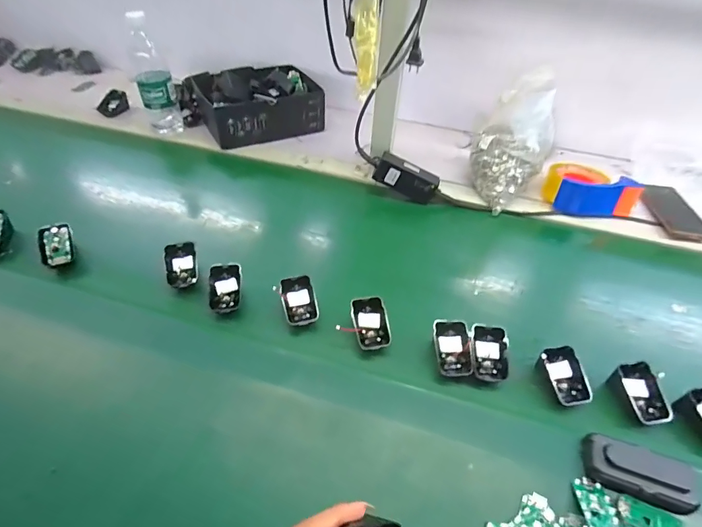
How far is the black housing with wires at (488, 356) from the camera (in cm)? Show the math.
Opposite edges: (490, 326), (490, 382)
Real size ≈ 7.1 cm
Apparent size = 382 - 326 = 56 px
Focal length ≈ 410 px
Depth = focal length × real size / apparent size = 410 × 7.1 / 56 = 52.0 cm
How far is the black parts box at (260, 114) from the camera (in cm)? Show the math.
Opposite edges: (200, 113), (324, 91)
Real size ≈ 28.0 cm
Apparent size = √((324 - 200)² + (113 - 91)²) = 126 px
Depth = focal length × real size / apparent size = 410 × 28.0 / 126 = 91.1 cm
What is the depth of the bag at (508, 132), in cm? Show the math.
Opposite edges: (554, 77), (475, 191)
Real size ≈ 24.6 cm
Apparent size = √((554 - 475)² + (191 - 77)²) = 139 px
Depth = focal length × real size / apparent size = 410 × 24.6 / 139 = 72.6 cm
